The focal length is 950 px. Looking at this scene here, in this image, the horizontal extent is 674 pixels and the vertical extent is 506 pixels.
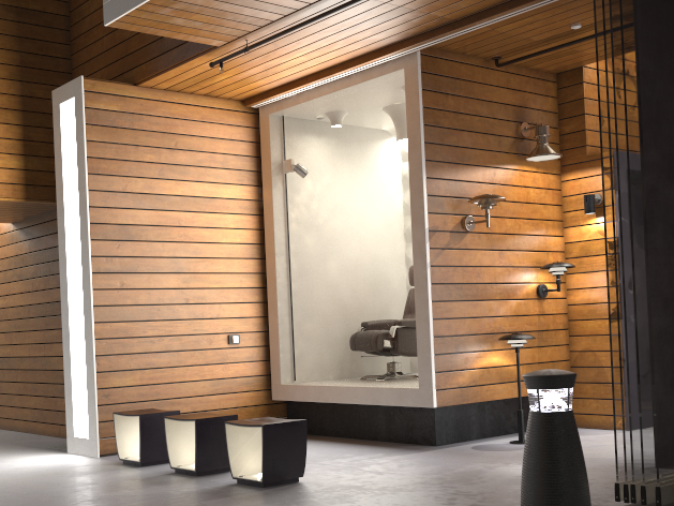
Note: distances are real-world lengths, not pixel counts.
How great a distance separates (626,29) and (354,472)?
3164 mm

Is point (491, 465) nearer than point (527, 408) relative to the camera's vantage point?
Yes

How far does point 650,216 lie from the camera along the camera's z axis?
4713mm

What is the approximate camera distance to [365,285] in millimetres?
9310

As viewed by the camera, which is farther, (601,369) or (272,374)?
(272,374)

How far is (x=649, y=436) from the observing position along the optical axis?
185 inches

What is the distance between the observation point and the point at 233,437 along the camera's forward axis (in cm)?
598

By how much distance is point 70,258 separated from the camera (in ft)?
25.8

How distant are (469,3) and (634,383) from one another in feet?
9.60

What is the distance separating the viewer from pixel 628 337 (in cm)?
475

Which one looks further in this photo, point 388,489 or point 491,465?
point 491,465

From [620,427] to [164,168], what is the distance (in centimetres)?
470

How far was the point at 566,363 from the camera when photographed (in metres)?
8.22

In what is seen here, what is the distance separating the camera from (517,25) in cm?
699

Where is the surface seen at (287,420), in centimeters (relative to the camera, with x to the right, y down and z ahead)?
(-31, 105, 589)

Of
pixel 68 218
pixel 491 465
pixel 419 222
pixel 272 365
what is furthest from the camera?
pixel 272 365

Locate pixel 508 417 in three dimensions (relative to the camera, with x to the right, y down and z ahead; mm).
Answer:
(1433, 1378, 7926)

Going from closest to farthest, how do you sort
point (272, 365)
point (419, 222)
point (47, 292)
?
1. point (419, 222)
2. point (272, 365)
3. point (47, 292)

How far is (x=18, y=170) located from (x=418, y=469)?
4.63m

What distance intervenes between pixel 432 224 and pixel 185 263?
7.37 ft

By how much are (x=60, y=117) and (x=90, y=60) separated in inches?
34.9

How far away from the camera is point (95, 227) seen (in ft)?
25.1

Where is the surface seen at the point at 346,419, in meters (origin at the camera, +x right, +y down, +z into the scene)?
(0.08, 1.44, 8.12)
